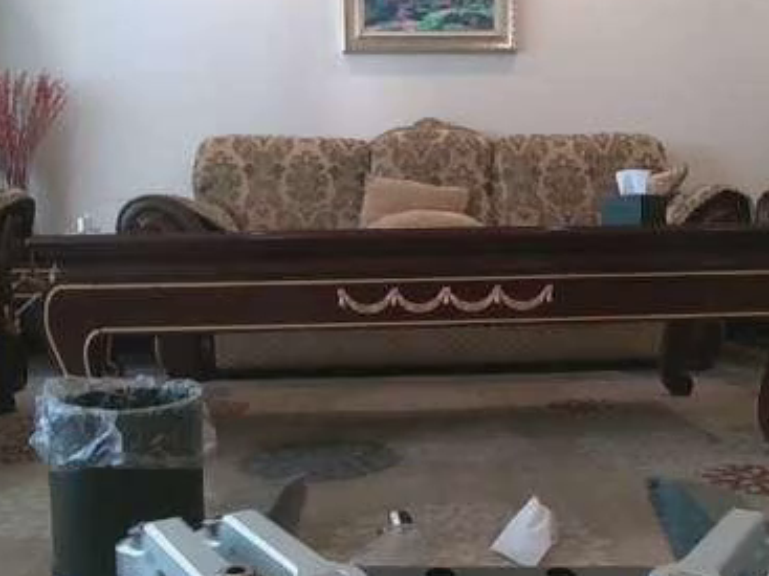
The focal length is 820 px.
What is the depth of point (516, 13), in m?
3.84
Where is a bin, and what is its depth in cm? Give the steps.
Location: (118, 442)
Edge pixels: (51, 486), (202, 486)
Size in the image = 202 − 51 = 151 px
Real size ≈ 20.4 cm
Distance from the camera = focal length × real size ÷ size in the image = 820 × 20.4 ÷ 151 = 110.8 cm
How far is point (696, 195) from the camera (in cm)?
299.0
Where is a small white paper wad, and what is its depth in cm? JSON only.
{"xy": [526, 537], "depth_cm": 125.9}
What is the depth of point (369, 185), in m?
3.52
